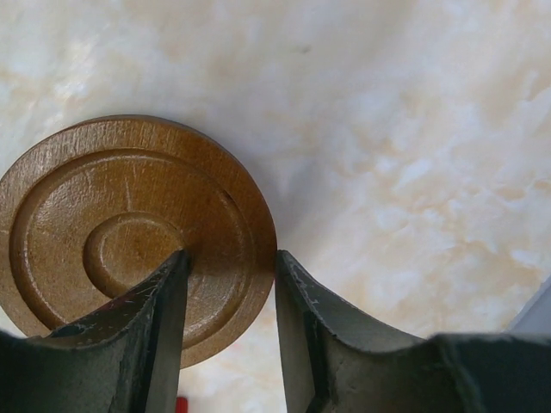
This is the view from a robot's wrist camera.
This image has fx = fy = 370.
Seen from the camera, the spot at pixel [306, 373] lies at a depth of 8.1 cm.
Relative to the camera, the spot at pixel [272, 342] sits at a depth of 17.8 cm.
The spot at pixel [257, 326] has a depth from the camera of 17.3 cm.
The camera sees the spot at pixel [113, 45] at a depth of 12.1 cm.
